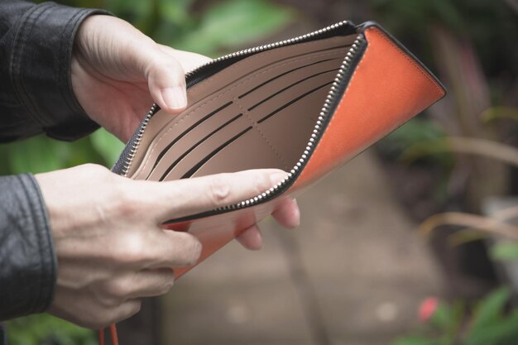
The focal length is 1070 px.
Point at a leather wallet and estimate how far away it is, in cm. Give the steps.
Location: (280, 117)
Edge pixels: (128, 177), (414, 58)
Span in the image = √((414 − 128)² + (177 − 58)²) = 310 px
Physical span ≈ 19.0 cm
Depth = focal length × physical span / span in the image = 1070 × 19.0 / 310 = 65.6 cm
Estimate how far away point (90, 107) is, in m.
0.732
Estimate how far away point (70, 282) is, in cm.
56.0
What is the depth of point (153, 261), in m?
0.570
